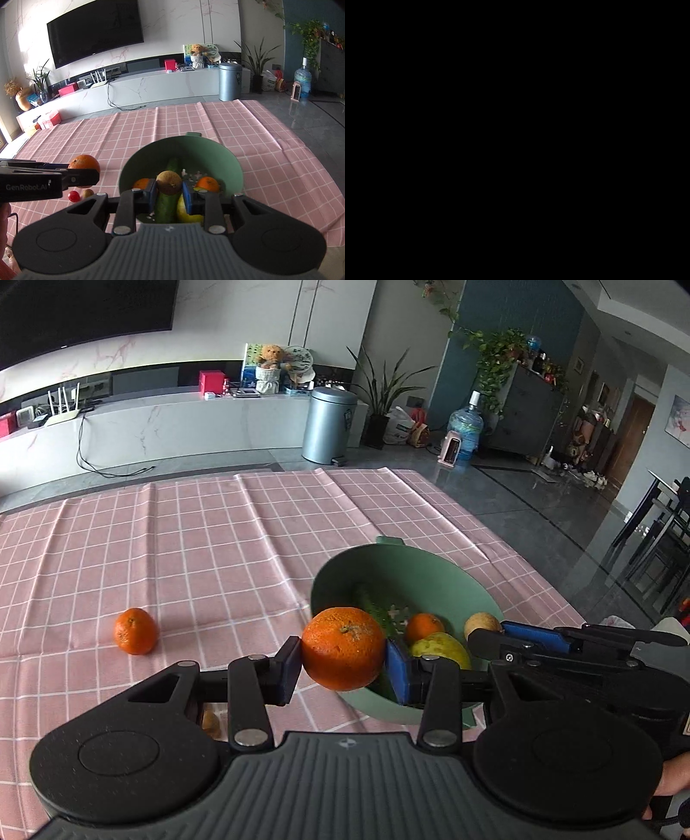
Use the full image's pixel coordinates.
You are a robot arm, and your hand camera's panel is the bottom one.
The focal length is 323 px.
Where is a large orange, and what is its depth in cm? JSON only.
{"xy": [343, 647], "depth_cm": 13.5}
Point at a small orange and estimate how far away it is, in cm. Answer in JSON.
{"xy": [136, 632], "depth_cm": 24.7}
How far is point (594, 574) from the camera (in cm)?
152.9
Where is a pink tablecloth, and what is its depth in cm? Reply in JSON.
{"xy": [194, 547], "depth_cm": 39.9}
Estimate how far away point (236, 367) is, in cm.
152.1
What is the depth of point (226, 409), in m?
1.443
